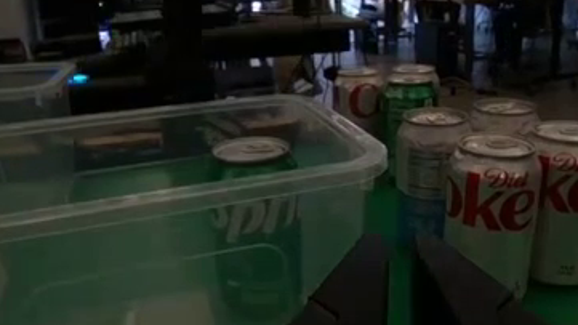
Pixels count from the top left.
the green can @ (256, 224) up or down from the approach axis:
Down.
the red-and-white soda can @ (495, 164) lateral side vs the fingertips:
Right.
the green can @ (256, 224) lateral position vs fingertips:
Left 2.0 inches.
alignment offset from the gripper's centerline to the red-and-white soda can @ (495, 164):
Right 3.8 inches, down 2.6 inches.
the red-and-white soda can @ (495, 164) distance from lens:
13.6 inches.
